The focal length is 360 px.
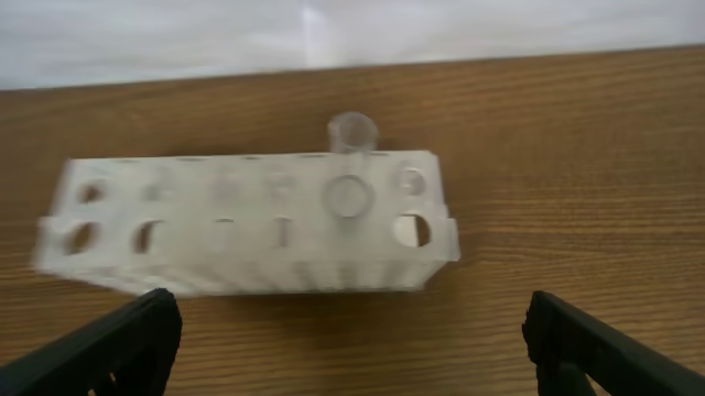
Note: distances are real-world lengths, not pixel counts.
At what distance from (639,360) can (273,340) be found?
0.204 m

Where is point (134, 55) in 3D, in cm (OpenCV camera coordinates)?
(-17.4, -11.8, 28.9)

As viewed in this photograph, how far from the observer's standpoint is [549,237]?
259 mm

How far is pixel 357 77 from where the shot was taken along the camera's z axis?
31.4cm

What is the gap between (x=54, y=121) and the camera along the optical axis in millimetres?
297

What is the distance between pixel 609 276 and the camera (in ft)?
0.813

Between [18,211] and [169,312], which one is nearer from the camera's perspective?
[169,312]

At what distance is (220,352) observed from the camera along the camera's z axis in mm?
228

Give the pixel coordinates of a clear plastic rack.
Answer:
(243,224)

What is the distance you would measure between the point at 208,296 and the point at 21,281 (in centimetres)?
13.1

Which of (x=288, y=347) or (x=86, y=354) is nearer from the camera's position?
(x=86, y=354)

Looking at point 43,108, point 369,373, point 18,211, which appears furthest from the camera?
point 43,108

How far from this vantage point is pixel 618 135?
0.293 meters

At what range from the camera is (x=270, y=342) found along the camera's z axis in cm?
23.0

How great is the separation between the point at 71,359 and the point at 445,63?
0.328 meters

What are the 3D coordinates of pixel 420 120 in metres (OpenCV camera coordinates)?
(0.057, -0.067, 0.298)

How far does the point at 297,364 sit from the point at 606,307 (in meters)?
0.207

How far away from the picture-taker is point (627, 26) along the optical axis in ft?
1.016
